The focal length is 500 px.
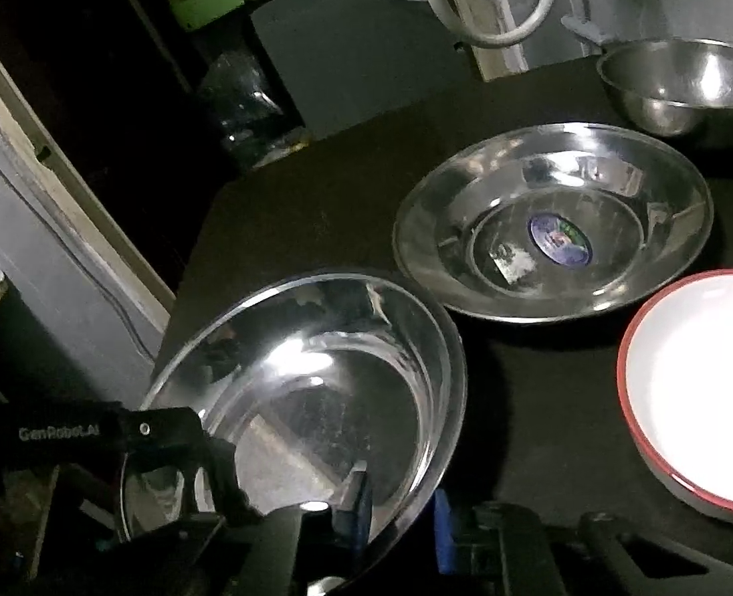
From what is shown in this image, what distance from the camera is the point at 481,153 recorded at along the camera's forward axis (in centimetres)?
27.9

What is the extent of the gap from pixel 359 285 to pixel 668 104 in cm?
18.5

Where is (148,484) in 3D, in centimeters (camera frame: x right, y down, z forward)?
(-9.1, 7.4, 18.0)

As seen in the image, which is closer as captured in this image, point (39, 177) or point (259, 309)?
point (259, 309)

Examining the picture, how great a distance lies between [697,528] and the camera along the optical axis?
11.9cm

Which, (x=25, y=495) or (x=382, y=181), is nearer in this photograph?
(x=382, y=181)

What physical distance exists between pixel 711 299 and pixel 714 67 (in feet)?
0.708

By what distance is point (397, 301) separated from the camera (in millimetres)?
205

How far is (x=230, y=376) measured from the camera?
236 mm

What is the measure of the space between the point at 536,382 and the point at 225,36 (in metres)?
1.831

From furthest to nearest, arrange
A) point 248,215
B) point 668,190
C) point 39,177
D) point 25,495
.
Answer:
point 25,495 → point 39,177 → point 248,215 → point 668,190

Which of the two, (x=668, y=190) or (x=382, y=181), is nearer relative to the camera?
(x=668, y=190)

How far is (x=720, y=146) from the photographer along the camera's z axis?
0.210m

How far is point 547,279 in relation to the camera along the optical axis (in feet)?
0.738

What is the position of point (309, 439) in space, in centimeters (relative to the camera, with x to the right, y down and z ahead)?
(-2.4, 5.8, 20.0)

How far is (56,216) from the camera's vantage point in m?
0.751

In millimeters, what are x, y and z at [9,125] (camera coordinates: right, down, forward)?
(-598, -313, 643)

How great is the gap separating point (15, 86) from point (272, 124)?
977mm

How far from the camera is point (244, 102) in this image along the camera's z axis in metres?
1.543

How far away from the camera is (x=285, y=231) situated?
366 millimetres

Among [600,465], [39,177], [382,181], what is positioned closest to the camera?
[600,465]

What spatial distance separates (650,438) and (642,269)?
0.336 ft

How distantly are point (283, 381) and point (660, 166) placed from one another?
0.218 meters
